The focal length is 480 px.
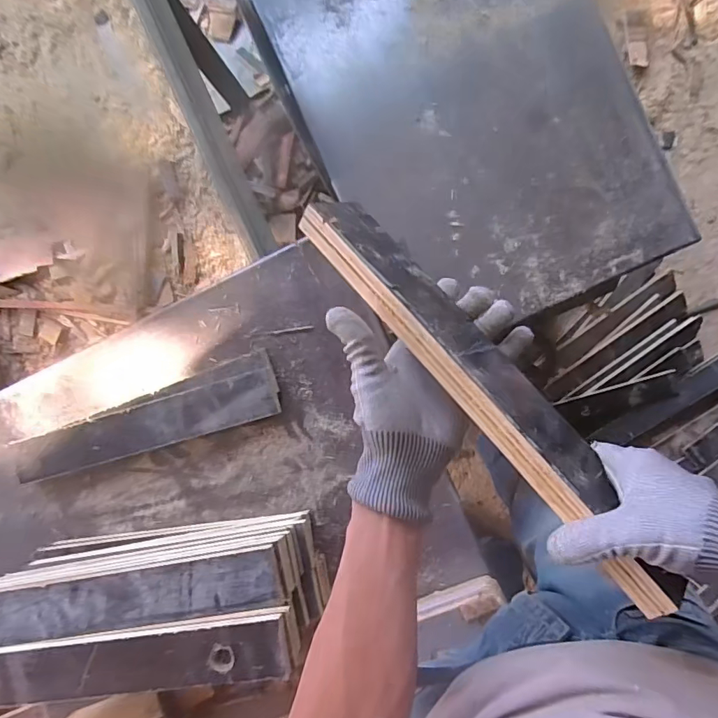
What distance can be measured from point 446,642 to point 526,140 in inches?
24.91

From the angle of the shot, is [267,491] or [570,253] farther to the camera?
[267,491]

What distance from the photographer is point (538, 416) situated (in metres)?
0.342

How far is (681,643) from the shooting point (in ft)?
1.195

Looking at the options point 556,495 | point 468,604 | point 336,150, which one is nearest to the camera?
point 556,495

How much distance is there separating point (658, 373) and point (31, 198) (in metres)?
1.416

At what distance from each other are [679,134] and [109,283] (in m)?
1.386

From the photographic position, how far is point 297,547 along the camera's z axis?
1.876ft

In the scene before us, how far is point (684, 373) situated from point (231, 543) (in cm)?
121.4

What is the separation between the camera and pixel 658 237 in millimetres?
571

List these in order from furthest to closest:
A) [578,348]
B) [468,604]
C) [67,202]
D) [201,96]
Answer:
[578,348], [67,202], [201,96], [468,604]

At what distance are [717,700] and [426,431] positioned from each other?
0.988 ft

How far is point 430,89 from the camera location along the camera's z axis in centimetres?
64.2

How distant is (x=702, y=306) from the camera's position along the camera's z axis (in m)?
1.226

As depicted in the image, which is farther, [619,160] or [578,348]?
[578,348]

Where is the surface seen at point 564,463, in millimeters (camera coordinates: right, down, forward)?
(148, 76, 325)

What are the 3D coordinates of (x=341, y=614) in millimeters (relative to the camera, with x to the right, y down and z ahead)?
(-12, 191, 337)

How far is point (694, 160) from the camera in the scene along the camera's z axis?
1.241 meters

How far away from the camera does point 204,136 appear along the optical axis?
749mm

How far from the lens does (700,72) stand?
123.3 centimetres

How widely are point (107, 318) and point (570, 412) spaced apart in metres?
1.093

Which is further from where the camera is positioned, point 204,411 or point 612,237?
point 204,411

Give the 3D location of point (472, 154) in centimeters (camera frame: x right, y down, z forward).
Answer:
(14.7, -25.5, 62.5)
